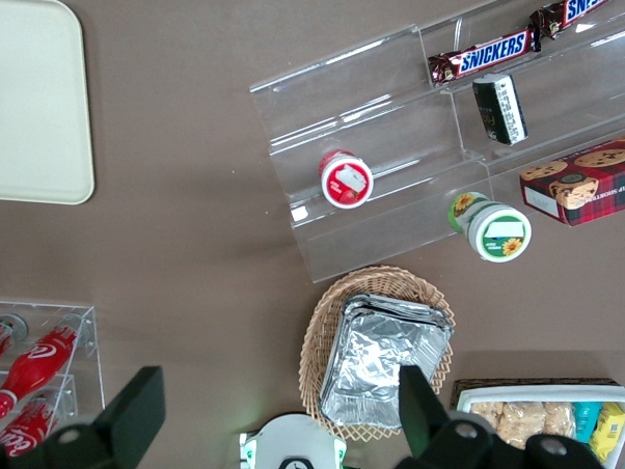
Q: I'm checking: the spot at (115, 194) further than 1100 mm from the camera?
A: No
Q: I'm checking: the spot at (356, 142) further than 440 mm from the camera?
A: Yes
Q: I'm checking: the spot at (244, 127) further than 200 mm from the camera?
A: Yes
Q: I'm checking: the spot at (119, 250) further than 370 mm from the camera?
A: Yes
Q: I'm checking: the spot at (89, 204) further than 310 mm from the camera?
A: Yes
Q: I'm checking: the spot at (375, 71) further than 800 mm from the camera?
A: No
